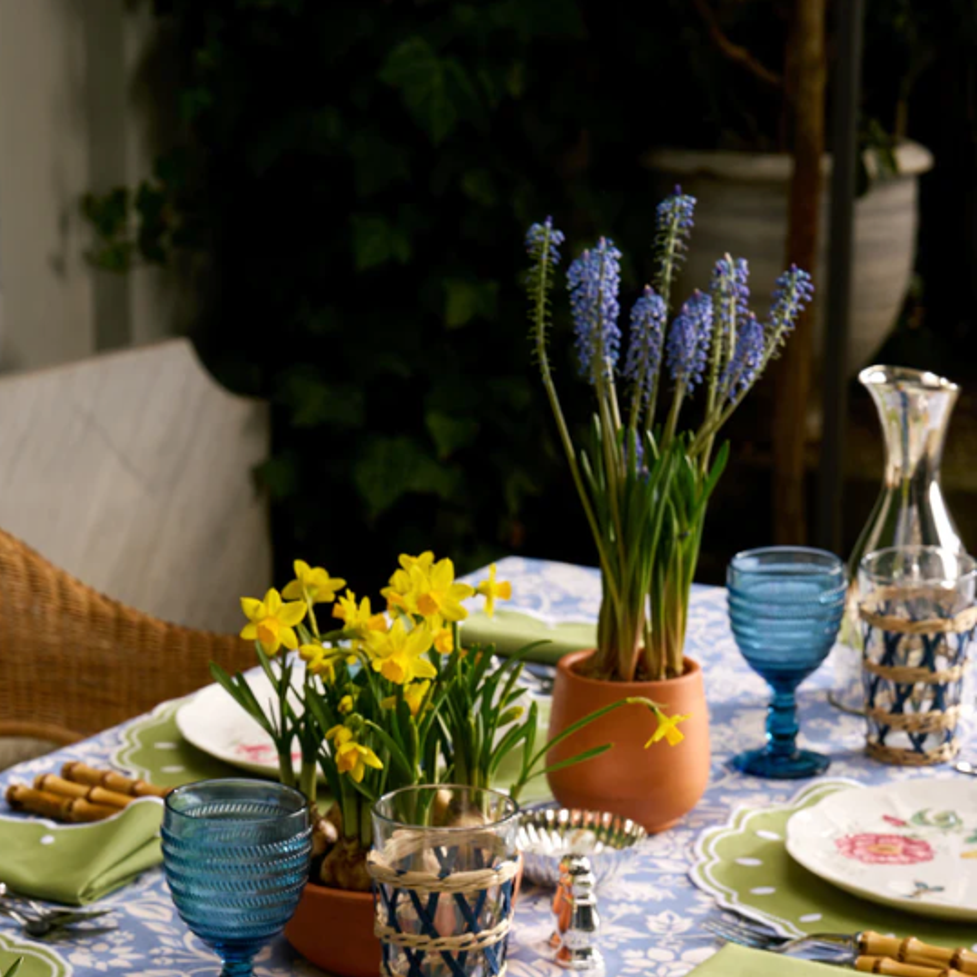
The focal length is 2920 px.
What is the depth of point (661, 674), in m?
1.974
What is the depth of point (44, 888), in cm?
190.0
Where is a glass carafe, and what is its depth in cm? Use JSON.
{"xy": [898, 498], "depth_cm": 220.2}
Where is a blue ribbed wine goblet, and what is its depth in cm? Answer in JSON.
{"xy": [235, 901], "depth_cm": 163.0}
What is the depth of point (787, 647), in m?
2.118
